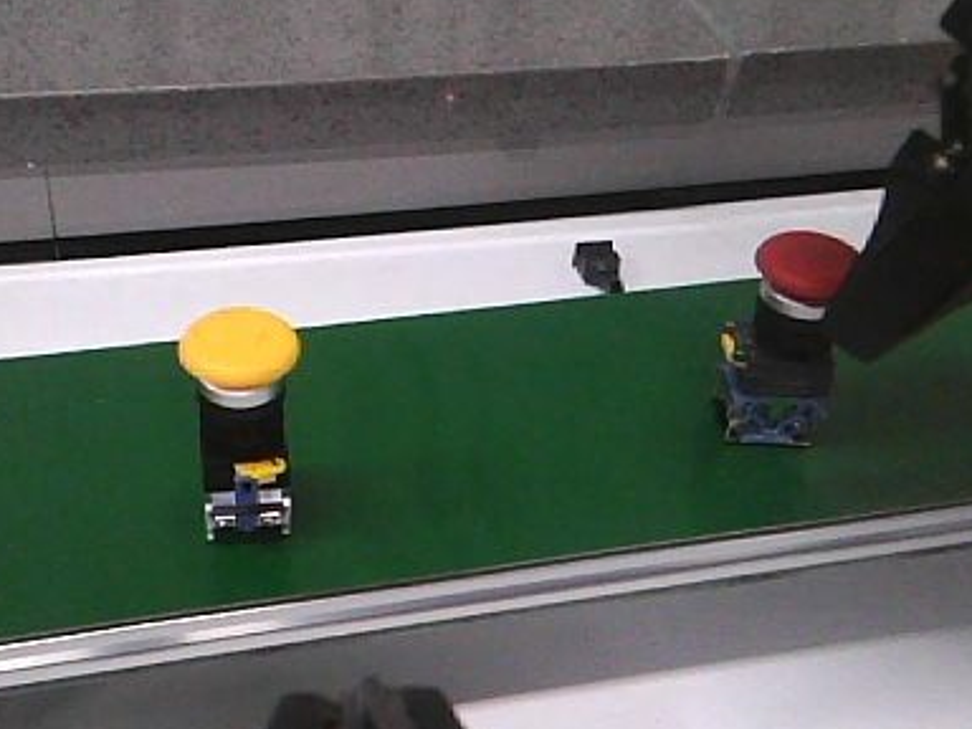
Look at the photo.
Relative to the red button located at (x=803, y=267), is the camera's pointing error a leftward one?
yes

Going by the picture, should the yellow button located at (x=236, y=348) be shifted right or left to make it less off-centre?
right

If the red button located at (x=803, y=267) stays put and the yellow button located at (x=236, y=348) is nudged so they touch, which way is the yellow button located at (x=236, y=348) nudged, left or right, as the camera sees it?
right

